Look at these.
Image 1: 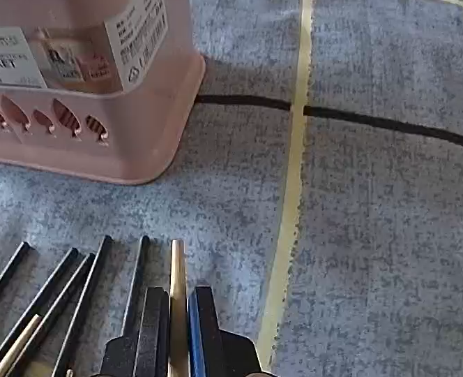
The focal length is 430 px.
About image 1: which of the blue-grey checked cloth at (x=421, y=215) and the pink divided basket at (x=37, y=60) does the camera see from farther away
The blue-grey checked cloth, I'd say.

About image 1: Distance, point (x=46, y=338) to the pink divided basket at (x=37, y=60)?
Somewhere around 4.3 inches.

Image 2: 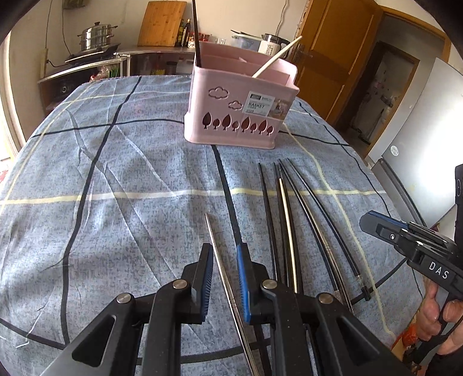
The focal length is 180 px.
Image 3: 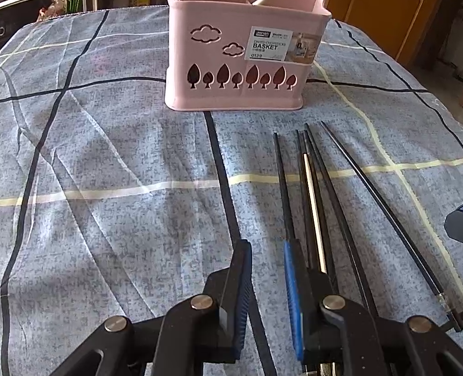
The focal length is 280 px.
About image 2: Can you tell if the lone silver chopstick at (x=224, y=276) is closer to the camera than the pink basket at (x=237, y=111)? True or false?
True

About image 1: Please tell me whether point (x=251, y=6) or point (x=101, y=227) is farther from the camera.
Probably point (x=251, y=6).

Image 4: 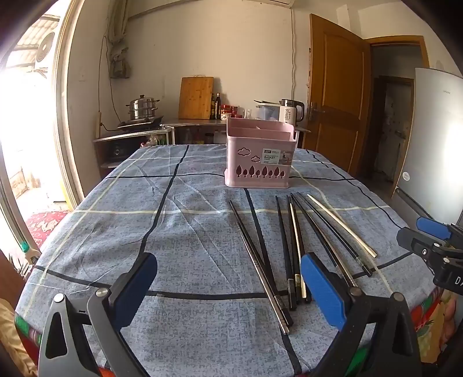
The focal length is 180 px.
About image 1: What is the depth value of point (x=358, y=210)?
Its depth is about 7.2 inches.

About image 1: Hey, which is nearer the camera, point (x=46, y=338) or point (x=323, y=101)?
The nearer one is point (x=46, y=338).

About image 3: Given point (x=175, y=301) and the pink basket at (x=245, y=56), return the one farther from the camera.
Probably the pink basket at (x=245, y=56).

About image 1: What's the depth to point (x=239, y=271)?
6.6 inches from the camera.

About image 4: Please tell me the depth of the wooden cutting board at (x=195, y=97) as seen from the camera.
Roughly 57.1 inches.

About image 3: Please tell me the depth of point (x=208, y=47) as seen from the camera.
Estimated at 8.8 inches.

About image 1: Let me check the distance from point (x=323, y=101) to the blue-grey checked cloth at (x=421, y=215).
They're about 3.1 inches apart.

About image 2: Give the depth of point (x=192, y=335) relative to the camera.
About 4.0 inches from the camera.

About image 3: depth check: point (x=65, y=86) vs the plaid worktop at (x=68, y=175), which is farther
Point (x=65, y=86), it's more distant.

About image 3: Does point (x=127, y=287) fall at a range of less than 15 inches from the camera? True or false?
True

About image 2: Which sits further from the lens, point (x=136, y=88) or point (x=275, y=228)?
The more distant is point (x=136, y=88).

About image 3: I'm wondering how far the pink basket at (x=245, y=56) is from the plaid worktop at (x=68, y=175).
About 7.2 inches.

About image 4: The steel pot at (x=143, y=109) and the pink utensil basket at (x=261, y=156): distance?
About 53.7 inches.

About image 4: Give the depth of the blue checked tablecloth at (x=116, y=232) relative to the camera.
Estimated at 9.4 inches.

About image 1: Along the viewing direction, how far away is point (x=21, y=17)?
I'd estimate 4.9 inches.

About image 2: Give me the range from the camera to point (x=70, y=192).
5.9 inches, roughly.

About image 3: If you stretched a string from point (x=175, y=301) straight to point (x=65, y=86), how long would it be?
Roughly 10.6 inches in a straight line.

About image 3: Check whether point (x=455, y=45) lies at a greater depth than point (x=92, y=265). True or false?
True

